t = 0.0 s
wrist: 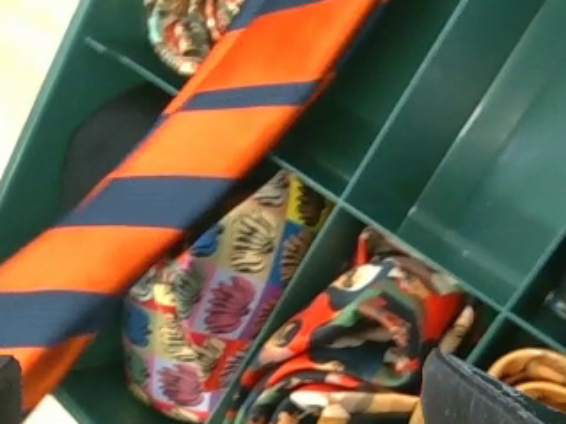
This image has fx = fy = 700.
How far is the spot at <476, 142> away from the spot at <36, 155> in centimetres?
Roughly 16.9 centimeters.

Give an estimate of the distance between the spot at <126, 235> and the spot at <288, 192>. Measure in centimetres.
Roughly 5.3 centimeters.

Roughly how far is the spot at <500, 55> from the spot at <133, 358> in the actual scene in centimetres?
Roughly 17.2 centimeters.

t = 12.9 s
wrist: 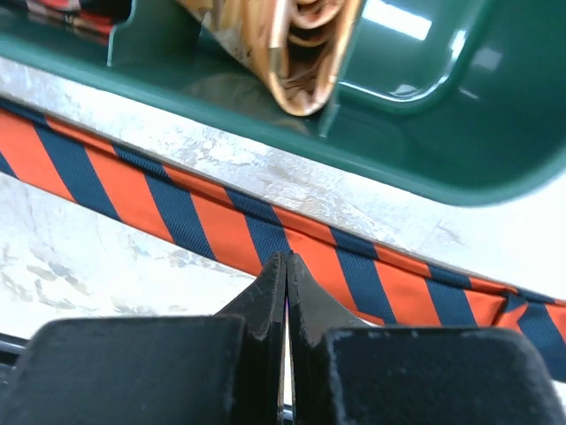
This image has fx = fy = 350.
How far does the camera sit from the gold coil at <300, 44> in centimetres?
Roughly 11.8 centimeters.

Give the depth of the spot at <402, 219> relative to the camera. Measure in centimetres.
Roughly 19.2 centimeters.

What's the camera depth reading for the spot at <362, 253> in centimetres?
Roughly 20.0 centimeters.

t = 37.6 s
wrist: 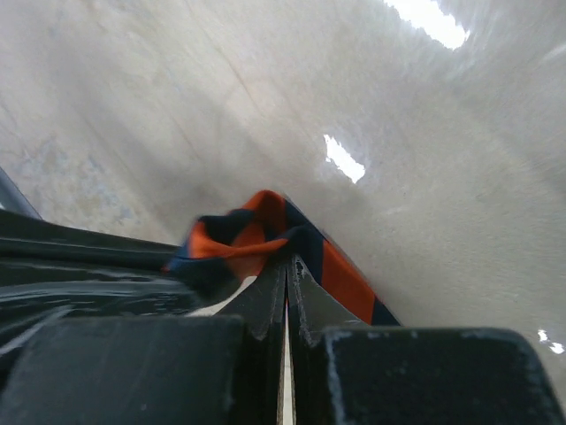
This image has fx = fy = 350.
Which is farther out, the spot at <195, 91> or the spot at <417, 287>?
The spot at <195, 91>.

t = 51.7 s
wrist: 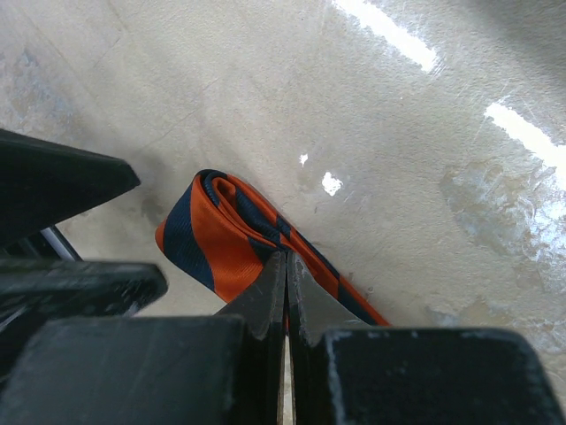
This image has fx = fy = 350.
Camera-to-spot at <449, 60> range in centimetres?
Roughly 12.3 centimeters.

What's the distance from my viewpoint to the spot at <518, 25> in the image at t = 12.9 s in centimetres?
Roughly 12.3 centimeters.

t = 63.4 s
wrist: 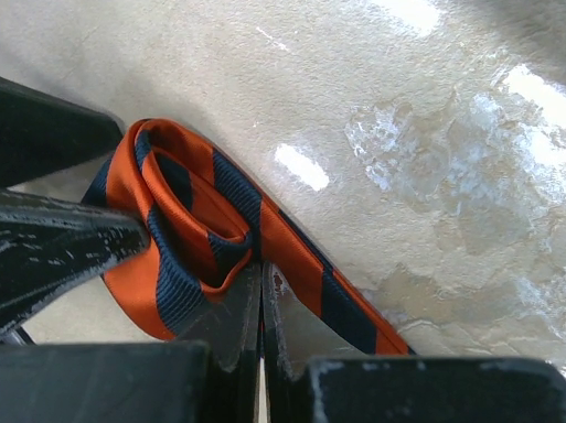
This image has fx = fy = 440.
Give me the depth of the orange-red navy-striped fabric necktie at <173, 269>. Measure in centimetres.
Roughly 12.1 centimeters.

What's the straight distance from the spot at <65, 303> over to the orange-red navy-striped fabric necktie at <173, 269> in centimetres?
Roughly 11.2 centimeters.

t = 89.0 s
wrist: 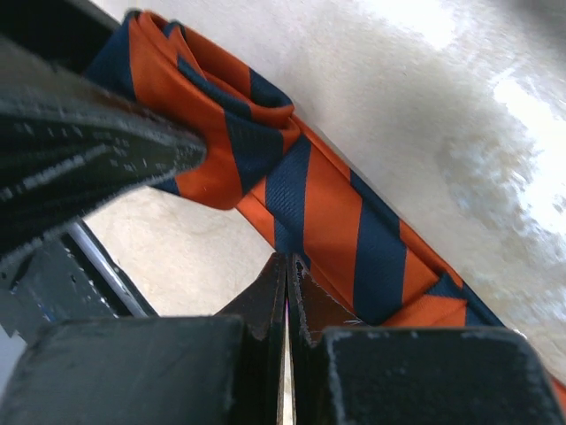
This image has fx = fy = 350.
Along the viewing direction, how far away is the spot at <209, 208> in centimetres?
Roughly 18.5 centimeters.

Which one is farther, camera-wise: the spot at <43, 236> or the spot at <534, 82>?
The spot at <534, 82>.

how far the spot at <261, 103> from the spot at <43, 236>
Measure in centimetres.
Roughly 8.3 centimeters.

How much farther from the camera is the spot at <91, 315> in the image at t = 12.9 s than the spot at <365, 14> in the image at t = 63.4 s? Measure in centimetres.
10.6 centimeters.

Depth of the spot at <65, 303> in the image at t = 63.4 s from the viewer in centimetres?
Roughly 20.1 centimeters.

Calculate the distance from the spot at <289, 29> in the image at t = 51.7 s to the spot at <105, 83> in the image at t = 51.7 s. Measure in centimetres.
Roughly 11.6 centimeters.

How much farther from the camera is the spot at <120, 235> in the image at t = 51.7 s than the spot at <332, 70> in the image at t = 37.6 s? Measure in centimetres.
7.3 centimeters.

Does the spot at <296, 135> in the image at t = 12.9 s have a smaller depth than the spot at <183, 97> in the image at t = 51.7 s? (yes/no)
Yes.

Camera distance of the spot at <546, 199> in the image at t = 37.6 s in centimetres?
Roughly 11.5 centimeters.

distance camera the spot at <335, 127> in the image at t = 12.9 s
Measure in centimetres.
Roughly 10.5 centimeters.

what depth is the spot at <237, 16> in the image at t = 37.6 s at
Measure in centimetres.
Roughly 15.1 centimeters.

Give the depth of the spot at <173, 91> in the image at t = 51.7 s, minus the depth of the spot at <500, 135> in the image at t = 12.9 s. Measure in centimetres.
6.7 centimeters.

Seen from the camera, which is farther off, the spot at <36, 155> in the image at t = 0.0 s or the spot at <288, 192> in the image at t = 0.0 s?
The spot at <36, 155> in the image at t = 0.0 s.

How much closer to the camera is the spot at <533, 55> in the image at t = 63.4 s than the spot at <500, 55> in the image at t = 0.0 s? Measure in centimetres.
14.3 centimeters.

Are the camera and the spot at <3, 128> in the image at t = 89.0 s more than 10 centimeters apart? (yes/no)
No.

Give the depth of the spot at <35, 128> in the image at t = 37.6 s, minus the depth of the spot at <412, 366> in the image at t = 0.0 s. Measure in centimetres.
4.2 centimeters.

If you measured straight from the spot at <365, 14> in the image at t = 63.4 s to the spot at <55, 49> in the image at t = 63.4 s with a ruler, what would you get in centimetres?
Roughly 13.2 centimeters.

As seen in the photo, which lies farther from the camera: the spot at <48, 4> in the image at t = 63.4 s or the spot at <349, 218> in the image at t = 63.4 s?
The spot at <48, 4> in the image at t = 63.4 s.

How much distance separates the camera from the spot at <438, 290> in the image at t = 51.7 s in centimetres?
Roughly 13.7 centimeters.

